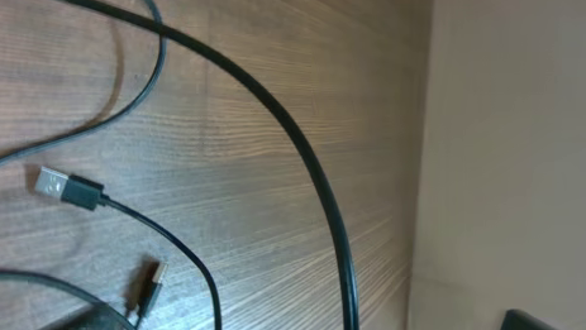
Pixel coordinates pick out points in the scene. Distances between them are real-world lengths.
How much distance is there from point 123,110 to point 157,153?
1.35 inches

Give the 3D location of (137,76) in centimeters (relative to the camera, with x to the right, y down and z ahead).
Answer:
(-9.0, -5.1, 24.5)

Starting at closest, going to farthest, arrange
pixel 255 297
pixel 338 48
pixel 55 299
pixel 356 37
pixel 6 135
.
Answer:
pixel 6 135 < pixel 55 299 < pixel 255 297 < pixel 338 48 < pixel 356 37

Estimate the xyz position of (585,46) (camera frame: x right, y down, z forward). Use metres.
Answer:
(0.396, -0.161, 0.538)

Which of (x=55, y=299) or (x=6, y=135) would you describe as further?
(x=55, y=299)

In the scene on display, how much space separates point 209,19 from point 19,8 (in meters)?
0.117

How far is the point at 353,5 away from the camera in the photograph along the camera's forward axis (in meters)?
0.444

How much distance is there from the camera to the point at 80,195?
21.8 centimetres

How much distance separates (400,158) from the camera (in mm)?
603

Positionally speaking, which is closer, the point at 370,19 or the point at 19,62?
the point at 19,62

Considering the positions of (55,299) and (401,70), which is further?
(401,70)

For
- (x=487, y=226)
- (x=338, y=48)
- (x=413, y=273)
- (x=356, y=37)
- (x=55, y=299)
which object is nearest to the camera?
(x=55, y=299)

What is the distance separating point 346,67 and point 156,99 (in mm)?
243

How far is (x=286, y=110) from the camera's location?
36.1 cm

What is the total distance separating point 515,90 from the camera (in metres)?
0.593

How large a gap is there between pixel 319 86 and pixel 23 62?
0.259 meters

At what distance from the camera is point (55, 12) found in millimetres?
206

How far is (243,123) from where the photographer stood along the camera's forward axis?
322 mm

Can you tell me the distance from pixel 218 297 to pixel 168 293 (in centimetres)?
4.9

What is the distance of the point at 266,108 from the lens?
34.1 cm

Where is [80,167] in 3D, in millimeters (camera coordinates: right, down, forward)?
(-112, 1, 222)

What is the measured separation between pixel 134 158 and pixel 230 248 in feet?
0.365

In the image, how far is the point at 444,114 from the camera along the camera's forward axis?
0.656m
